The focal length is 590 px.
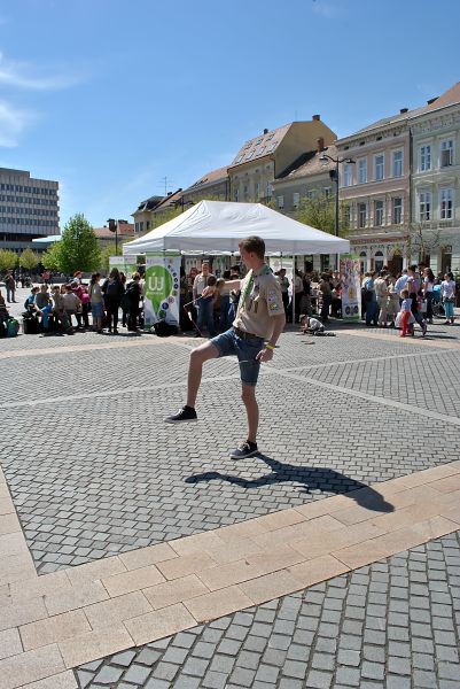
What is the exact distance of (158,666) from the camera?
2.46 meters

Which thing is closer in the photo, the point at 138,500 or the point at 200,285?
the point at 138,500

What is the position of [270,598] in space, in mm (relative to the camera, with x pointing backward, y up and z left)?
(-2945, -1265, -200)

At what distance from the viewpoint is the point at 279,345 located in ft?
42.3

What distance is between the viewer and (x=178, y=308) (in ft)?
50.9

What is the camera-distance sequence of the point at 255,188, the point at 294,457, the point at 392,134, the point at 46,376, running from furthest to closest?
the point at 255,188, the point at 392,134, the point at 46,376, the point at 294,457

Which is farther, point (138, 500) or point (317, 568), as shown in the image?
point (138, 500)

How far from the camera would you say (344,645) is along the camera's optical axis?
2.61 meters

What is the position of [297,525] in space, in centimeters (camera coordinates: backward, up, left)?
(-374, -114, -43)

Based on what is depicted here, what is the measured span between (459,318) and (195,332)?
9524 mm

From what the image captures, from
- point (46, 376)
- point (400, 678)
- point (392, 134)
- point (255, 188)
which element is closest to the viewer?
point (400, 678)

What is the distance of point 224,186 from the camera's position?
68.1m

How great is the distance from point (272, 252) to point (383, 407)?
459 inches

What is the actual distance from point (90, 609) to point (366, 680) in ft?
4.29

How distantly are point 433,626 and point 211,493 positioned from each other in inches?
74.9

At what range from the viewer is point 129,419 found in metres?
6.39

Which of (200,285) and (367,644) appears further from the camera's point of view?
(200,285)

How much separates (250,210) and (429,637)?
54.2 feet

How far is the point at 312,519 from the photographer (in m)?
3.83

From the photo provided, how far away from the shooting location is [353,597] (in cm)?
297

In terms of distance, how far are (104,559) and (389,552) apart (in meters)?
1.62

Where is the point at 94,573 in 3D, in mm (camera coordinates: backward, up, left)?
(-3170, -1226, 725)

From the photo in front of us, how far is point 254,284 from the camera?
4840mm
